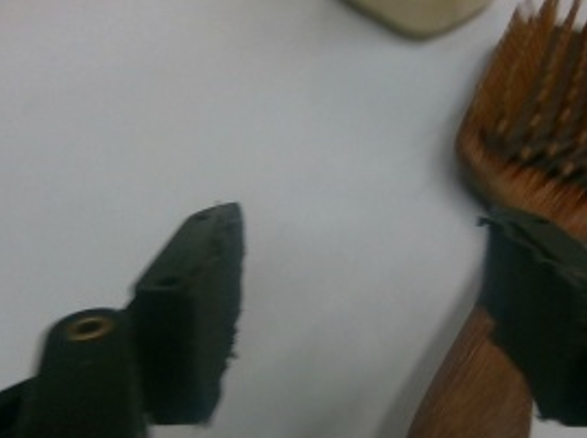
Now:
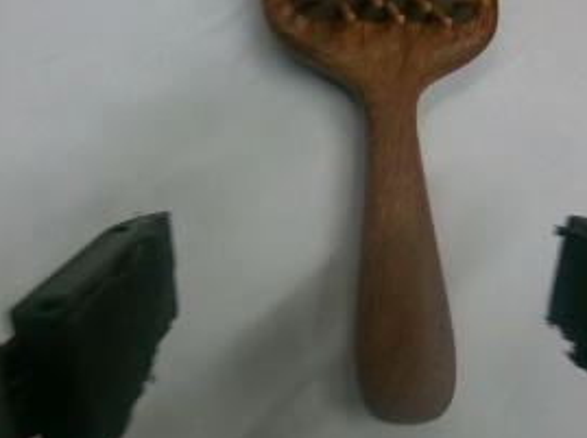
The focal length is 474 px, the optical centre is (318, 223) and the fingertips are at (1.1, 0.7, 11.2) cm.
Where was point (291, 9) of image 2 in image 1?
[478, 141]
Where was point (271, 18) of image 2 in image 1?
[459, 144]
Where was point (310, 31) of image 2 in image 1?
[488, 160]
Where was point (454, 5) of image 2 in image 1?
out of view
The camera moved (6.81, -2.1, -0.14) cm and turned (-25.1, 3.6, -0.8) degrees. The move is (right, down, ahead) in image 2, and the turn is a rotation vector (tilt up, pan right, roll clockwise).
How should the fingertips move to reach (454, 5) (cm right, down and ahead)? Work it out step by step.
In image 1: out of view, so can't triangulate
Depth by eye: about 15.2 cm
Right of the camera = (x - centre x) * depth / focal length = (454 - 318) * 15.2 / 474 = 4.4 cm
Down from the camera = (y - centre y) * depth / focal length = (5 - 223) * 15.2 / 474 = -7.0 cm
From the fingertips = (right, down, depth) - fingertips = (4.4, -7.0, 15.2) - (1.1, 0.7, 11.2) = (3.3, -7.7, 4.0) cm
Would closing now pinch that exact spot? no
